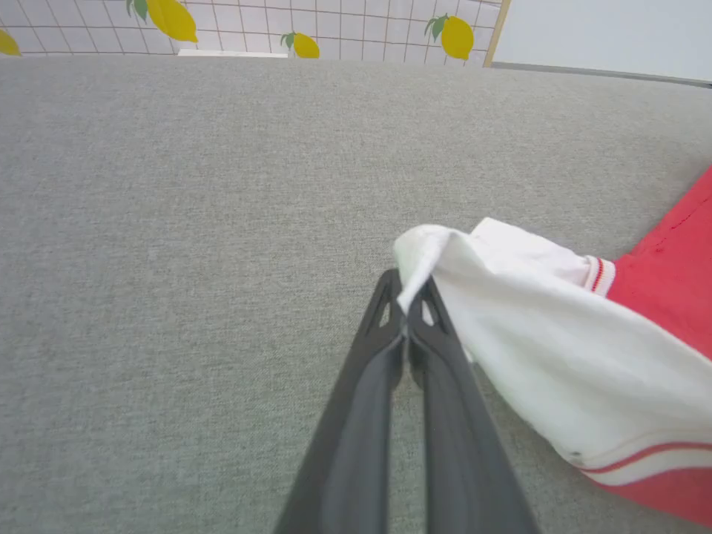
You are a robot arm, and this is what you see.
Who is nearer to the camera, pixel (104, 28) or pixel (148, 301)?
pixel (148, 301)
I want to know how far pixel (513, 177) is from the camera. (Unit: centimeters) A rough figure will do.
23
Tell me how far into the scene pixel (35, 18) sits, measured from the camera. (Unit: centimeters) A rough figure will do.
69
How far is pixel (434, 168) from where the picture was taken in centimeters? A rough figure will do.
24
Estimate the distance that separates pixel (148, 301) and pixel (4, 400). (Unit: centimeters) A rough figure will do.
6
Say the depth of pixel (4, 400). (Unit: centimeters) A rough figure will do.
15
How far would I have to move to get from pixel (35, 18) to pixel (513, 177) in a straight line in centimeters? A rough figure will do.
94
